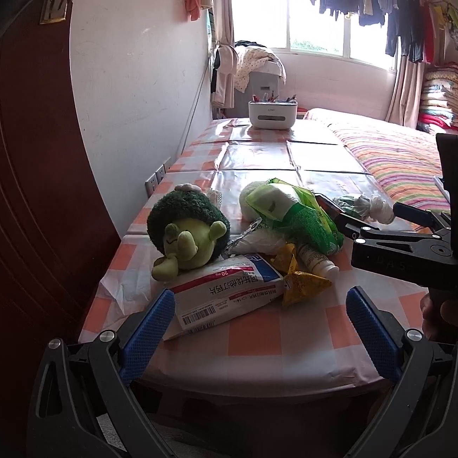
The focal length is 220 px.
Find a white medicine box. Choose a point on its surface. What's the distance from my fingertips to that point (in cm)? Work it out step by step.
Where the fingertips would meet: at (259, 288), depth ≈ 13.1 cm
White medicine box: at (223, 292), depth ≈ 23.0 cm
Ahead = object depth - fingertip depth = 23.0 - 13.1 = 9.9 cm
Right of the fingertips ≈ -3.9 cm
Down from the fingertips ≈ 3.2 cm
Straight-line distance = √(ahead² + right² + down²) = √(9.9² + (-3.9)² + 3.2²) = 11.1 cm
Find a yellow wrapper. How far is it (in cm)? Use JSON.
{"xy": [301, 282], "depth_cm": 23.2}
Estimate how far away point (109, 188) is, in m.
0.533
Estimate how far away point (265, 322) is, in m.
0.234
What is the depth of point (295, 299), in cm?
23.7
